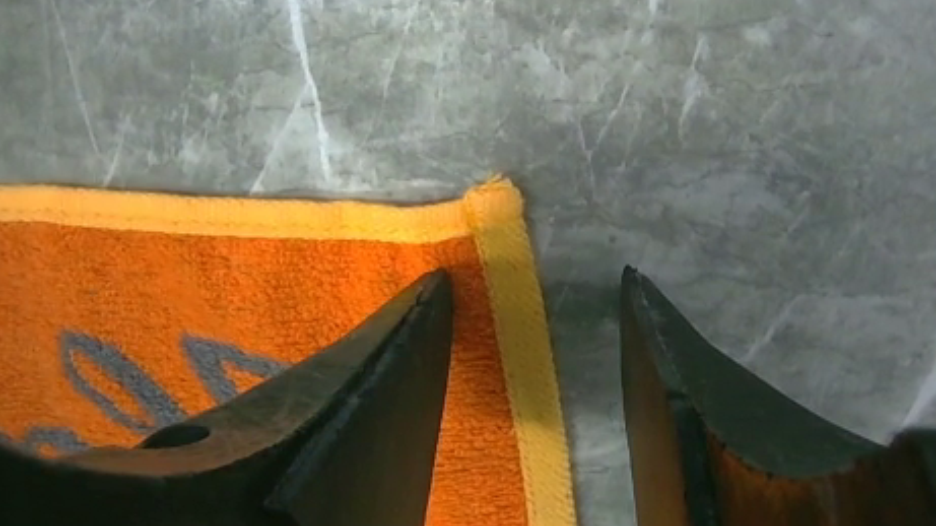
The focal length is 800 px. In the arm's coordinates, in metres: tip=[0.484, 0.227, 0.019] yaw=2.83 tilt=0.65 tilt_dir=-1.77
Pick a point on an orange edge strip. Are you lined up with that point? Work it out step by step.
Orange edge strip: at (488, 214)
Going straight down, the gripper lands at: (532, 290)
Gap right in the image ≈ -0.008 m
Gap up in the image ≈ 0.015 m
Image right, in the arm's axes = (cos(yaw), sin(yaw)) = (cos(2.83), sin(2.83)) = (-0.952, 0.307)
Image up, in the arm's axes = (-sin(yaw), cos(yaw)) = (-0.307, -0.952)
Move = gap right * image right + gap up * image up = -0.008 * (-0.952, 0.307) + 0.015 * (-0.307, -0.952) = (0.003, -0.017) m
Goal = tip + move = (0.484, 0.227) + (0.003, -0.017) = (0.487, 0.210) m
Length of the move = sqrt(0.003^2 + (-0.017)^2) = 0.017 m
Lined up (within 0.02 m)? 0.017 < 0.02, so yes
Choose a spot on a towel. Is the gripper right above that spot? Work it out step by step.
Towel: at (72, 319)
Going straight down, the gripper lands at: (532, 290)
Gap right in the image ≈ -0.094 m
Gap up in the image ≈ -0.008 m
Image right, in the arm's axes = (cos(yaw), sin(yaw)) = (cos(2.83), sin(2.83)) = (-0.952, 0.307)
Image up, in the arm's axes = (-sin(yaw), cos(yaw)) = (-0.307, -0.952)
Move = gap right * image right + gap up * image up = -0.094 * (-0.952, 0.307) + (-0.008) * (-0.307, -0.952) = (0.092, -0.021) m
Goal = tip + move = (0.484, 0.227) + (0.092, -0.021) = (0.576, 0.206) m
Length of the move = sqrt(0.092^2 + (-0.021)^2) = 0.094 m
Lined up (within 0.02 m)? 0.094 >= 0.02, so no
